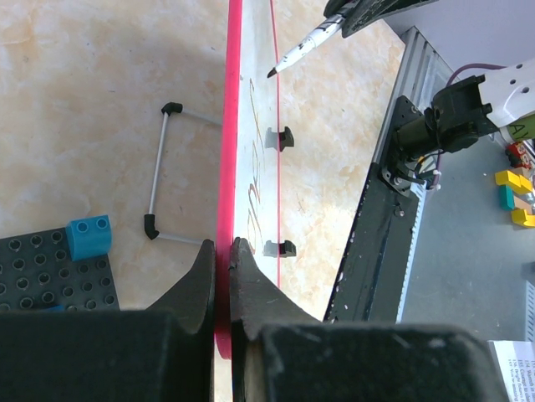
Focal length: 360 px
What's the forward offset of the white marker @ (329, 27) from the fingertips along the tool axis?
I'd say 14.4cm.
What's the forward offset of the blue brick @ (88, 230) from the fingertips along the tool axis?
I'd say 9.2cm.
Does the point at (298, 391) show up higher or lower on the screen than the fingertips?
In the picture, the point at (298, 391) appears lower than the fingertips.
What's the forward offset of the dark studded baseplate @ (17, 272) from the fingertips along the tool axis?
I'd say 6.2cm.
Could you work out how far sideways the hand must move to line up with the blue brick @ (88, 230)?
Approximately 11.4cm to the left.
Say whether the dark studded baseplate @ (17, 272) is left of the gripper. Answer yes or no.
yes
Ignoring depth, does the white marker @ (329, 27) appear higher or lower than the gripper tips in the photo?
The white marker @ (329, 27) is higher in the photo.
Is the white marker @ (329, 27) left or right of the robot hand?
Right.
